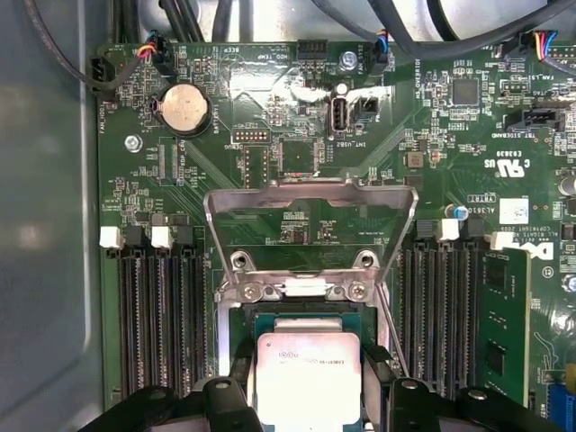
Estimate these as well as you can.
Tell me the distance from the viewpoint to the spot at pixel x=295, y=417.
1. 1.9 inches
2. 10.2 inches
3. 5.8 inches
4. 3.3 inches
3. 5.8 inches
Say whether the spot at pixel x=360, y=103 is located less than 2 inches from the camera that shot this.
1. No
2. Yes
1. No
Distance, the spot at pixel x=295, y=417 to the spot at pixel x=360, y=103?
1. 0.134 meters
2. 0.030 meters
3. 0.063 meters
1. 0.134 meters
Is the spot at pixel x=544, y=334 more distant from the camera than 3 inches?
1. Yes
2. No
1. Yes
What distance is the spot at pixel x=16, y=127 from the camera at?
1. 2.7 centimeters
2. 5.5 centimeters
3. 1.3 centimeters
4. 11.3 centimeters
4. 11.3 centimeters
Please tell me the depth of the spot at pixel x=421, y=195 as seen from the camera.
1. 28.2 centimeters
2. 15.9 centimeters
2. 15.9 centimeters
